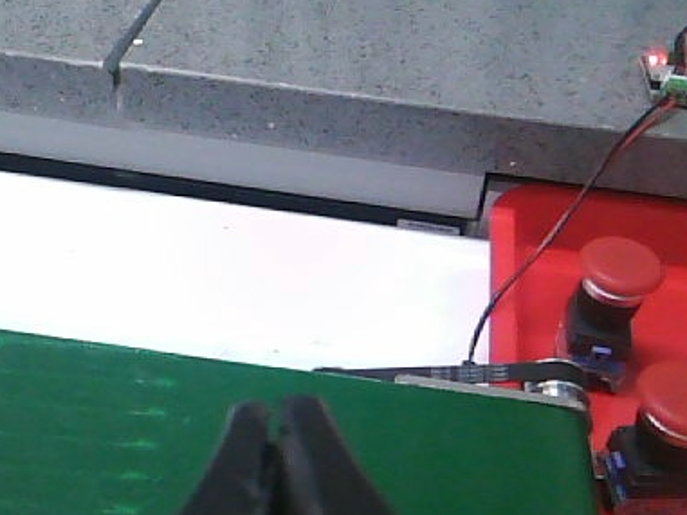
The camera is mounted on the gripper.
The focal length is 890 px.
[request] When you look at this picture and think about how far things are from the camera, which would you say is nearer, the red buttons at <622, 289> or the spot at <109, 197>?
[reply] The red buttons at <622, 289> is closer.
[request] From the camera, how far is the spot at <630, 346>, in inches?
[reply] 17.5 inches.
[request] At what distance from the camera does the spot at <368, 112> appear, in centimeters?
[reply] It's about 49.3 centimeters away.
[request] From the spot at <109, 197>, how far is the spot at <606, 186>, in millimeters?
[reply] My estimate is 299 millimeters.
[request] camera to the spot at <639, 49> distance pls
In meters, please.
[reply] Close to 0.553 meters.
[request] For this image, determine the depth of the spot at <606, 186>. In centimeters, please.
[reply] Approximately 50.5 centimeters.
